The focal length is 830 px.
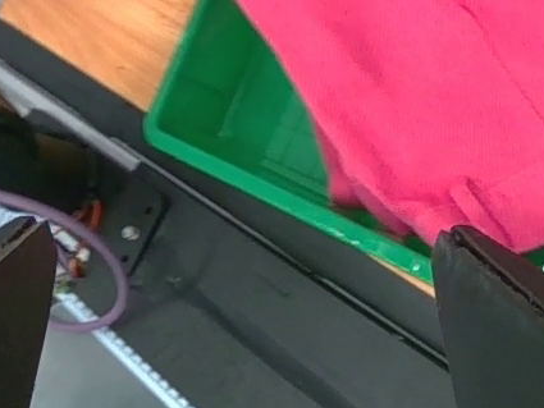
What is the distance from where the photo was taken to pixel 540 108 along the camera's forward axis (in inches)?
16.30

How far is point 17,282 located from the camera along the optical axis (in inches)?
5.15

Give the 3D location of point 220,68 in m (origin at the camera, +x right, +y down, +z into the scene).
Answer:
(-0.036, -0.095, 0.571)

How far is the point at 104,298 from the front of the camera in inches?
24.59

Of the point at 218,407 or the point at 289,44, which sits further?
the point at 218,407

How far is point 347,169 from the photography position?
1.557 feet

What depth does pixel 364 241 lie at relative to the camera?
434 mm

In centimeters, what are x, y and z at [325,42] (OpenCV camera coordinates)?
(3.0, -9.3, 47.3)

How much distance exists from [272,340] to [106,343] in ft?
0.490

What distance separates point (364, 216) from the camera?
0.488 meters

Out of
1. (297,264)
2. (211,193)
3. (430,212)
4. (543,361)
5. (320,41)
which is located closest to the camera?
(543,361)

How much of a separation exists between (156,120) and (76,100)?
0.614ft

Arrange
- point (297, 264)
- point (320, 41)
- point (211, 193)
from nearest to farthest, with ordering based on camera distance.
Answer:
1. point (320, 41)
2. point (297, 264)
3. point (211, 193)

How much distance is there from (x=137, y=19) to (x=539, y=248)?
389 mm

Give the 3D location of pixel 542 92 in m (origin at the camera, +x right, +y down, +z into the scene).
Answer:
(0.134, -0.056, 0.412)

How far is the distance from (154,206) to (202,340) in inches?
4.25

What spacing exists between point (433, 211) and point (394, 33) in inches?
4.09

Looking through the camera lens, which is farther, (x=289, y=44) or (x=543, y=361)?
(x=289, y=44)

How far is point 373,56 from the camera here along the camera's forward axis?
0.468 meters

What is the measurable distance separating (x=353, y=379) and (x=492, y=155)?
15.6 cm

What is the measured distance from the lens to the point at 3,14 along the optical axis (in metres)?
0.802

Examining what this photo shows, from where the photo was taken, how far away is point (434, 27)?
44.8cm

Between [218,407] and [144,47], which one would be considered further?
[144,47]
